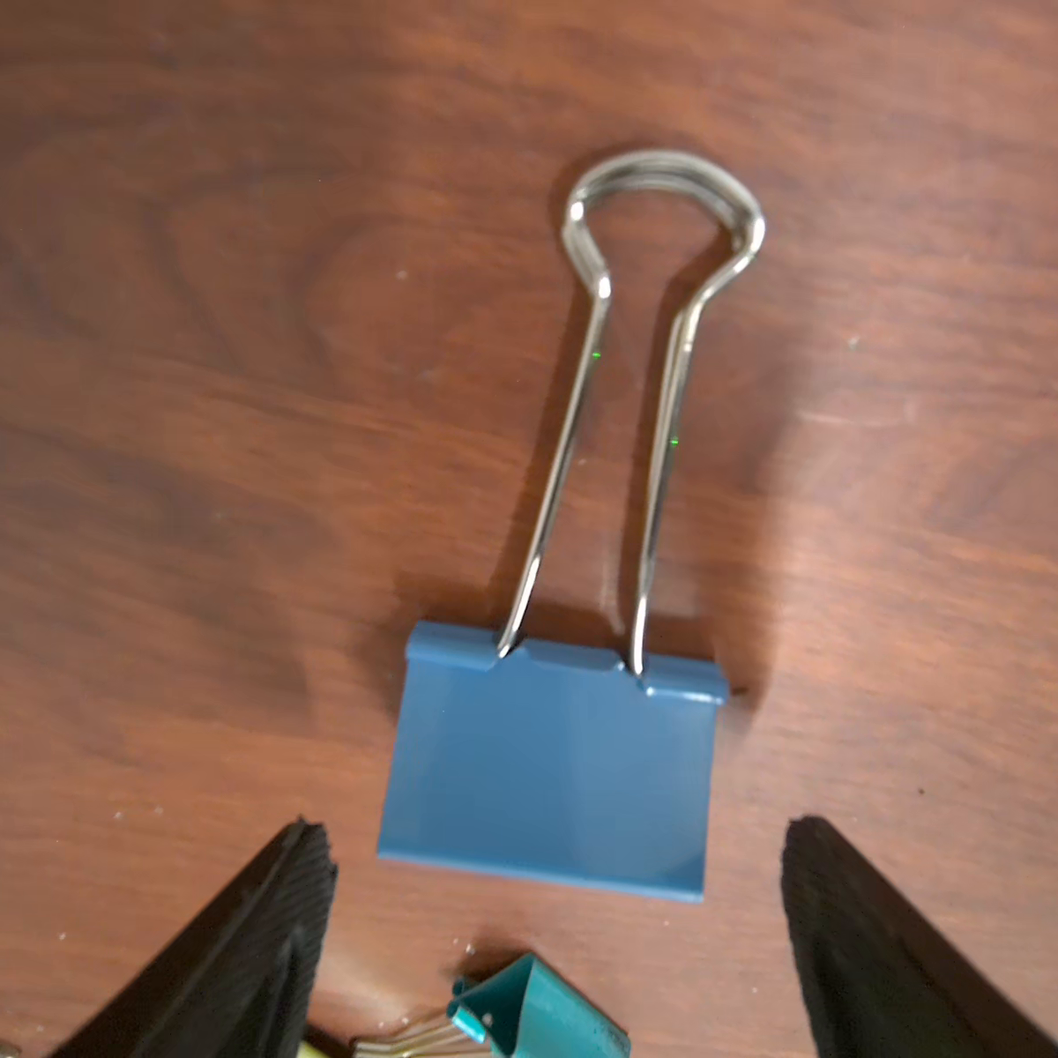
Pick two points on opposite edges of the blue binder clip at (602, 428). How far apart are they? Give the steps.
True size ≈ 9.1 cm
Opposite edges: (539, 878), (642, 151)
Size in the image = √((642 - 539)² + (878 - 151)²) = 734 px
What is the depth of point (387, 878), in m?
0.13
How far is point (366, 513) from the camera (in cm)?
9.0
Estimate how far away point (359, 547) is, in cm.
9.2
